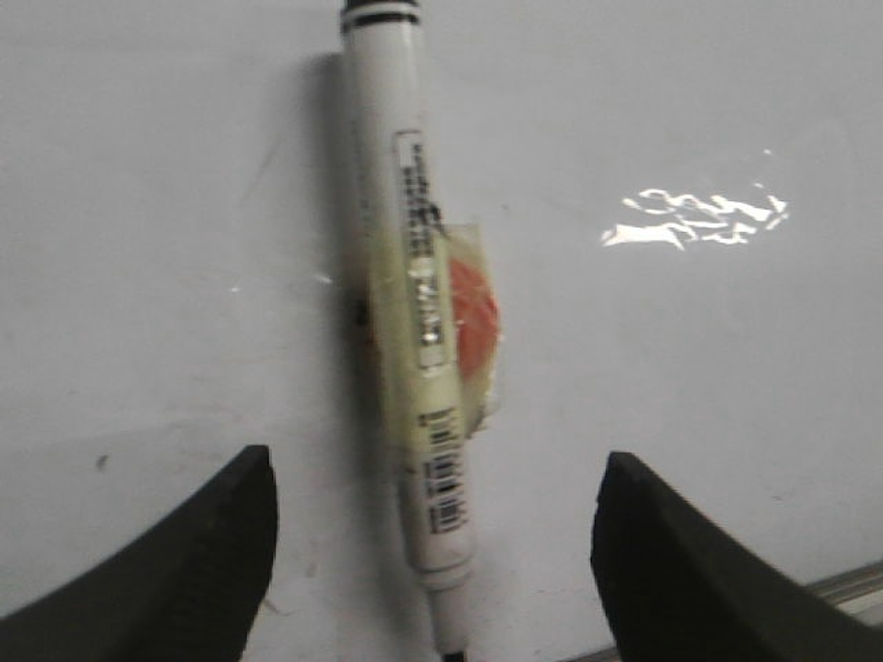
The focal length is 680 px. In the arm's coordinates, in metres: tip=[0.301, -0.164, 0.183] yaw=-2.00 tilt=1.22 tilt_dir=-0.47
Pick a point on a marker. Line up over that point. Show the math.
Marker: at (409, 272)
Spot straight below the gripper: (421, 568)
Error right in the picture ≈ -0.009 m
Error up in the picture ≈ 0.034 m
Picture right, in the arm's axes = (cos(yaw), sin(yaw)) = (cos(-2.00), sin(-2.00)) = (-0.416, -0.909)
Picture up, in the arm's axes = (-sin(yaw), cos(yaw)) = (0.909, -0.416)
Move = error right · picture right + error up · picture up = -0.009 · (-0.416, -0.909) + 0.034 · (0.909, -0.416) = (0.035, -0.006) m
Goal = tip + move = (0.301, -0.164) + (0.035, -0.006) = (0.336, -0.170) m
Length of the move = √(0.035² + (-0.006)²) = 0.036 m
Lined up to begin with (within 0.02 m)? 0.036 ≥ 0.02, so no
